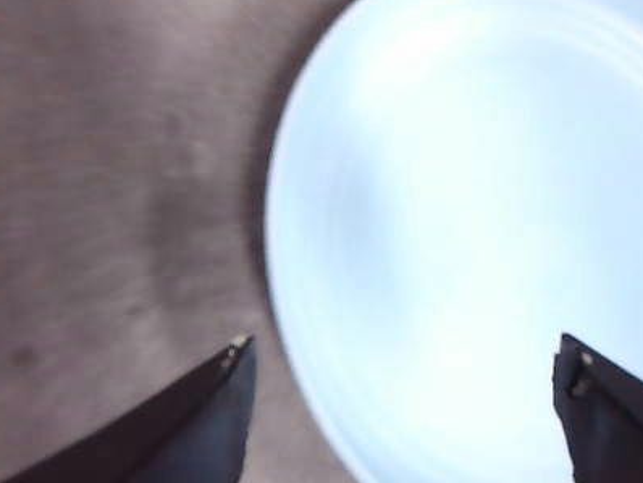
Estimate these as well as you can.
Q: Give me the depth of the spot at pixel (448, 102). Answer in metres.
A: 0.248 metres
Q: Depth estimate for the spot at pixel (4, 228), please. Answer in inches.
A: 8.4 inches
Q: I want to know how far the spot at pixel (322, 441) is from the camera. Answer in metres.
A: 0.225 metres
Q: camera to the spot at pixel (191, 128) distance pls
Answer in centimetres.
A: 23.0 centimetres
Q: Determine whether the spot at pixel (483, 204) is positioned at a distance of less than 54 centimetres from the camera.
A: yes
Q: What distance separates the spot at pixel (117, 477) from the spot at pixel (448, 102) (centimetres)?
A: 18.9 centimetres
